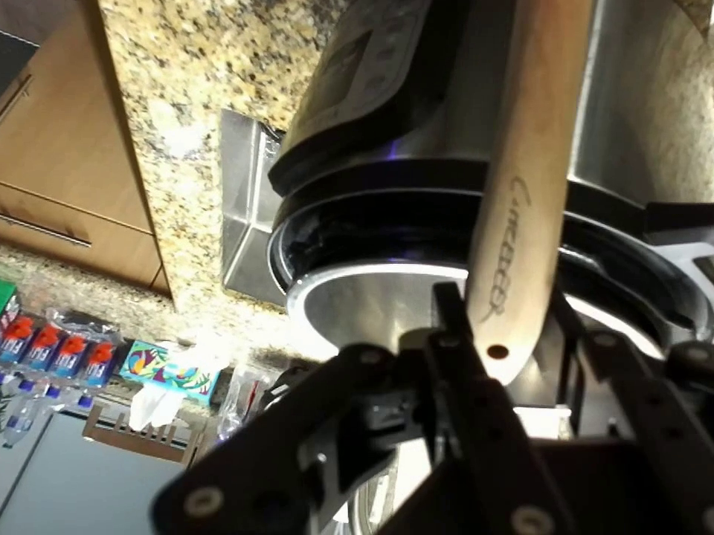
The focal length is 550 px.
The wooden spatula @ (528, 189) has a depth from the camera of 0.14 metres.
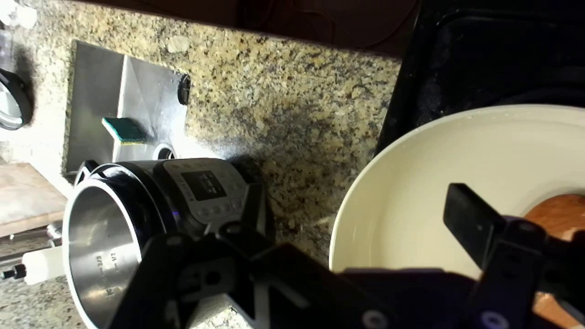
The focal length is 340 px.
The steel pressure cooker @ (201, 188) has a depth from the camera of 0.41 metres.
